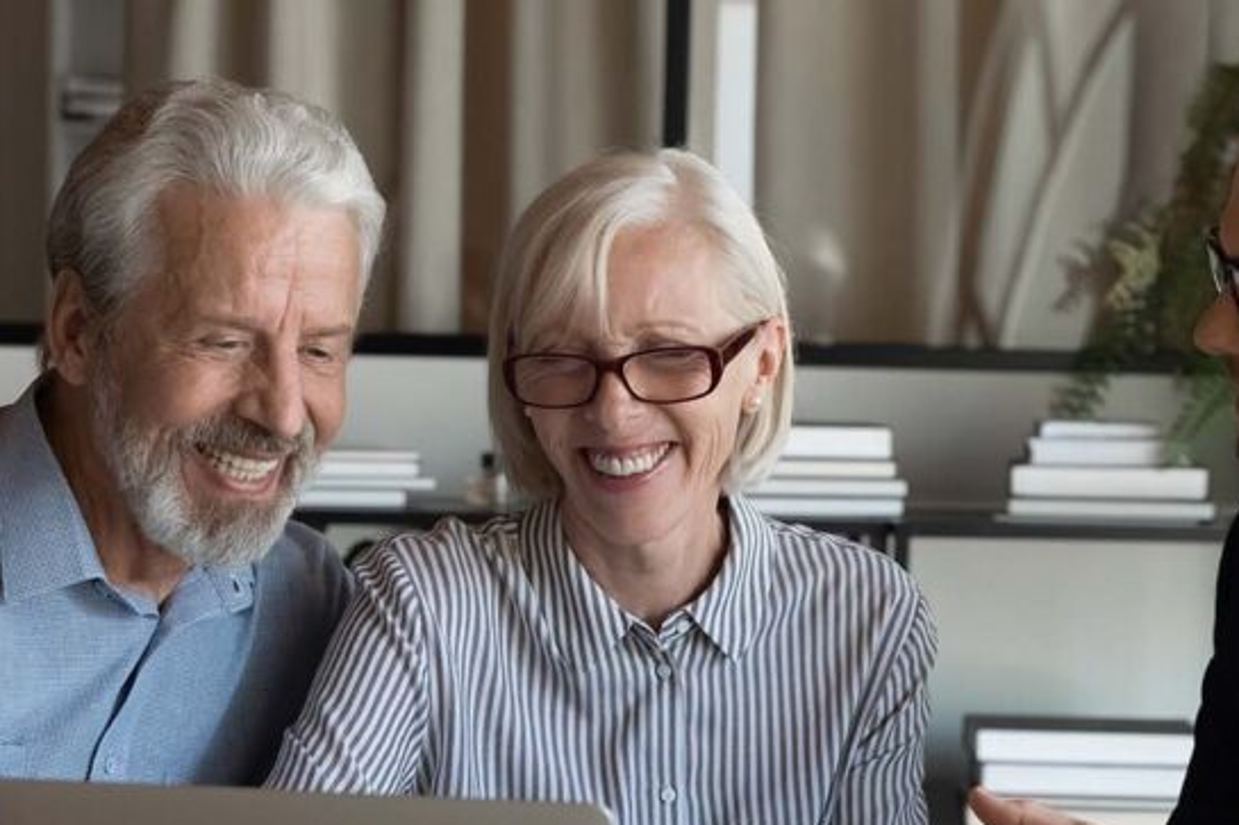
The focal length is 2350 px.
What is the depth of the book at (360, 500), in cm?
365.4
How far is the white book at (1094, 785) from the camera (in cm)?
362.3
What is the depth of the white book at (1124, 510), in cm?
373.8
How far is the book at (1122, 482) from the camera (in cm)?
373.6
